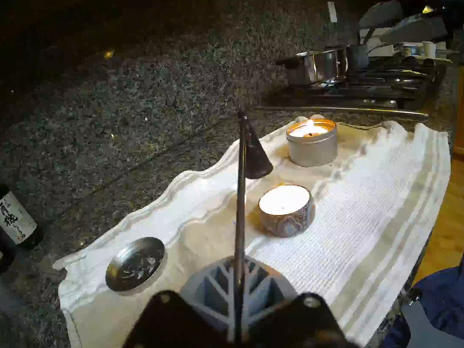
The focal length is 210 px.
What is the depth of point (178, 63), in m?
0.552
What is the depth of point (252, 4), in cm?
62.3
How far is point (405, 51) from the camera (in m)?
0.938
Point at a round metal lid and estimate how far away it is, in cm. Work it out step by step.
Position in the image: (131, 270)
Edges: (107, 285), (164, 248)
Apparent size = √((164 - 107)² + (285 - 248)²) = 68 px
Real size ≈ 8.1 cm
Distance from the camera = focal length × real size / apparent size = 210 × 8.1 / 68 = 25.0 cm
